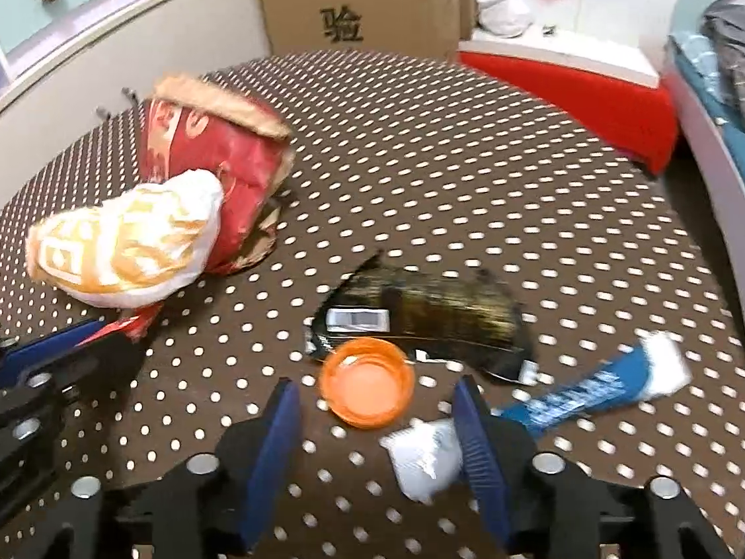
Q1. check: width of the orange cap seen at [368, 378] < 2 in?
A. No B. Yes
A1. B. Yes

